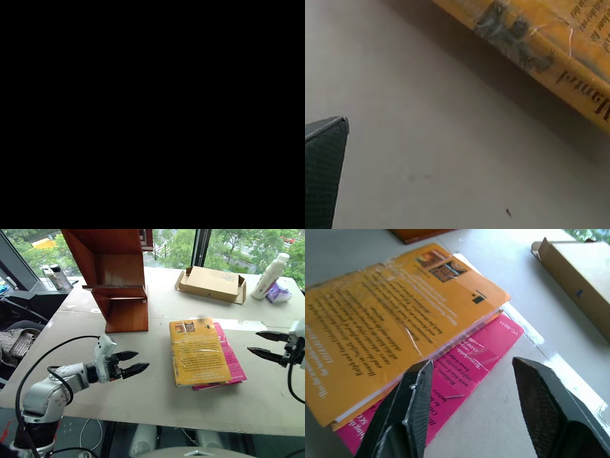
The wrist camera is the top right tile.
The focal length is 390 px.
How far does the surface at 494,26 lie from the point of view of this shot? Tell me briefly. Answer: From the lens, the surface at 494,26 is about 188mm away.
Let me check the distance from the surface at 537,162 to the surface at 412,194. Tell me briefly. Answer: The distance of the surface at 537,162 from the surface at 412,194 is about 66mm.
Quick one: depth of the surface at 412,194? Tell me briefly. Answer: Along the camera's viewing axis, the surface at 412,194 is 150mm out.
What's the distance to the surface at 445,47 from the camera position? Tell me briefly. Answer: The depth of the surface at 445,47 is 207mm.
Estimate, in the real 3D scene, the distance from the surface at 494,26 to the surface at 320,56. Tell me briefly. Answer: Measured in 3D, the distance from the surface at 494,26 to the surface at 320,56 is 83mm.
